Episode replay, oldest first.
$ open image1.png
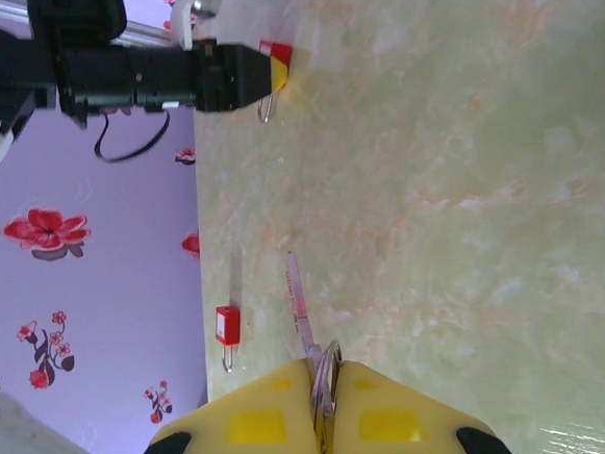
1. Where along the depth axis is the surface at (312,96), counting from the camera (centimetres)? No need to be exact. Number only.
39
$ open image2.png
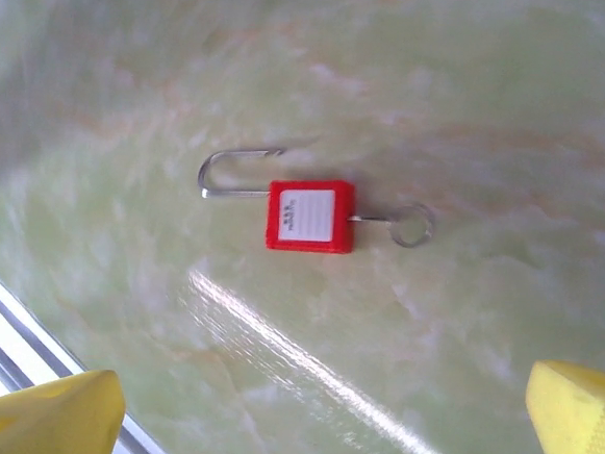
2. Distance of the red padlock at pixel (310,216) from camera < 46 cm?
Yep
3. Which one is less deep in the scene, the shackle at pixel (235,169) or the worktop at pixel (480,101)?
worktop
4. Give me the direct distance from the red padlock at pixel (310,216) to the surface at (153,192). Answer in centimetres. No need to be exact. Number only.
13
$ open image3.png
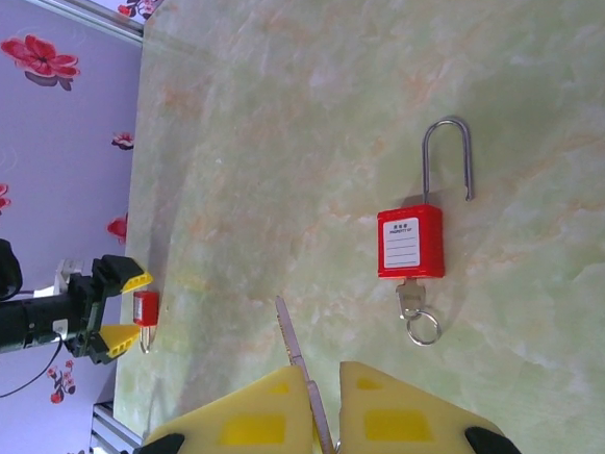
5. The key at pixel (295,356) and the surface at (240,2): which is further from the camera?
surface at (240,2)
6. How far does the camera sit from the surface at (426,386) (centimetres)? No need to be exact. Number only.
25
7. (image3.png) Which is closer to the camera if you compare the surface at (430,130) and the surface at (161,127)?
surface at (430,130)
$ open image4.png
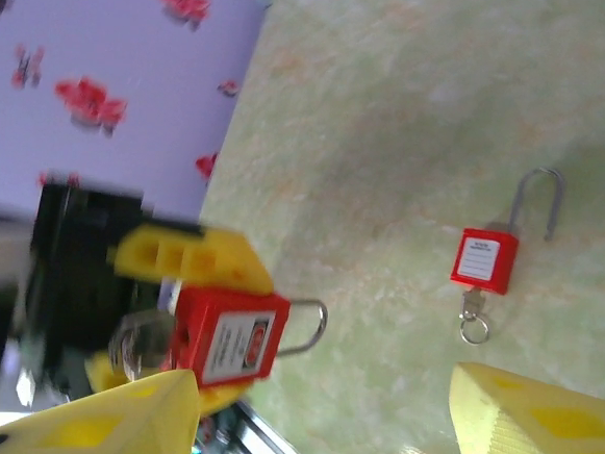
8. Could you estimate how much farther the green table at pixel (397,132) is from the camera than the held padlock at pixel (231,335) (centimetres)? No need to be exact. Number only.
28
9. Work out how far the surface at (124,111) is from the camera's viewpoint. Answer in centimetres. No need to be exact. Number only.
77
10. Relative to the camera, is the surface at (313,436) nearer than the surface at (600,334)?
Nope
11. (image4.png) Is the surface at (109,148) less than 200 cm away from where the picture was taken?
Yep
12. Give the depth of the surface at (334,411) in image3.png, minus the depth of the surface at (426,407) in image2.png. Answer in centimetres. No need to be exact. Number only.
-14
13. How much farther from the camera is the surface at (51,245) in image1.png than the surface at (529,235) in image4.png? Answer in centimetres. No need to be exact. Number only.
37
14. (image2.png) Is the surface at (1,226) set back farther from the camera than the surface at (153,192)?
Yep
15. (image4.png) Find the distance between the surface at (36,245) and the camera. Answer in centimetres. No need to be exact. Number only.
17
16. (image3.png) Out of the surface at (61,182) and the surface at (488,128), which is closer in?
surface at (488,128)
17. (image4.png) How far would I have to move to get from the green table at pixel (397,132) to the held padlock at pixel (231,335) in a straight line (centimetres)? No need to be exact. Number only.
34
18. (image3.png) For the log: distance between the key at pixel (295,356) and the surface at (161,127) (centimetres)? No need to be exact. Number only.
62
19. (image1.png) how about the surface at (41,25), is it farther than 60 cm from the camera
Nope
